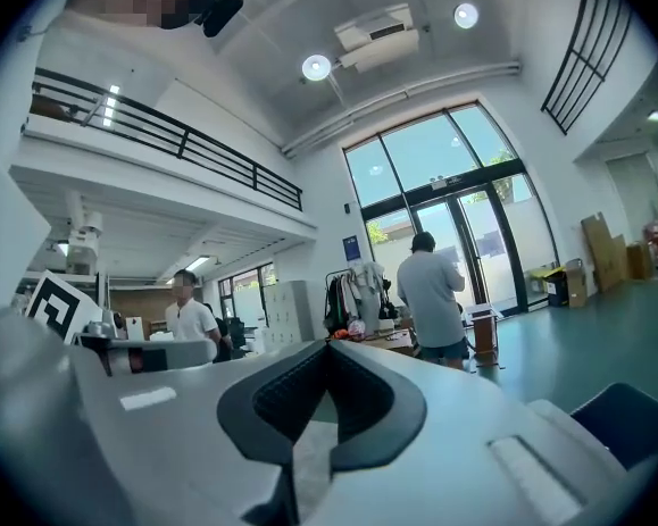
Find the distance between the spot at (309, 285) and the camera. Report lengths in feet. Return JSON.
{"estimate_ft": 12.1}

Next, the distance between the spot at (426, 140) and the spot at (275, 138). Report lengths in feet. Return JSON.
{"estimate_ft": 11.2}

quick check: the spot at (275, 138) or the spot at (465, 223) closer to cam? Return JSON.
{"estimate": "spot at (465, 223)"}

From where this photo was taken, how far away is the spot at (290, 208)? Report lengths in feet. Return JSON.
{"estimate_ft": 9.7}

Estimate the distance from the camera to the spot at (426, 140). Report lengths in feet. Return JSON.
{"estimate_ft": 9.3}

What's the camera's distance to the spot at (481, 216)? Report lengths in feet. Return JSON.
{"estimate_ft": 7.8}

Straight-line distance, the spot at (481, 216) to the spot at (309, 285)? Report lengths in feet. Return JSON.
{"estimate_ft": 11.8}

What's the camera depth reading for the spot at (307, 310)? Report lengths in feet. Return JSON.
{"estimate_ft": 11.6}

